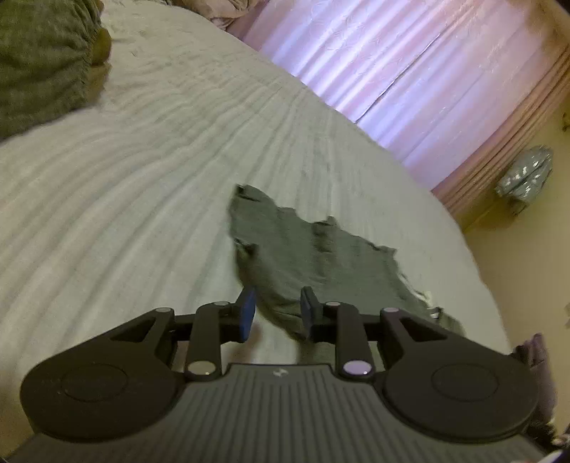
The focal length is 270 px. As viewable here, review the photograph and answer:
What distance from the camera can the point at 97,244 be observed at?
0.454ft

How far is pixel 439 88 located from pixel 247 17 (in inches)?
51.48

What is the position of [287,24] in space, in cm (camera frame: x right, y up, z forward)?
(3.9, 122.7, 126.5)

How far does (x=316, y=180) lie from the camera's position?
0.44m

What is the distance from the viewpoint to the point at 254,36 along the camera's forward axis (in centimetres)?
132.6

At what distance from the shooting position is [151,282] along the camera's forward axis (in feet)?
0.49

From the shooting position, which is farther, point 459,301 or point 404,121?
point 404,121

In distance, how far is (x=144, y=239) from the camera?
6.51 inches

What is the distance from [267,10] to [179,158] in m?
1.57

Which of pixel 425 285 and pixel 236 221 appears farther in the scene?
pixel 425 285

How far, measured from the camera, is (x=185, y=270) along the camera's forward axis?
0.569 feet

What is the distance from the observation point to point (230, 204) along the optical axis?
0.26 m

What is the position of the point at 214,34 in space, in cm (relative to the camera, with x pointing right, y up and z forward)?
(-24.6, 71.4, 77.2)

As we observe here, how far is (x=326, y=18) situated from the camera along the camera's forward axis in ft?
3.99

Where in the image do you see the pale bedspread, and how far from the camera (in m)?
(142,178), 0.199 m

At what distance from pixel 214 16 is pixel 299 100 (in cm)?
77.4

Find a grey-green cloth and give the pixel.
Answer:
(303, 249)

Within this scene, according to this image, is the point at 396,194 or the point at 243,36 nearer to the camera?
the point at 396,194

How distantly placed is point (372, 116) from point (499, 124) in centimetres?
103.1
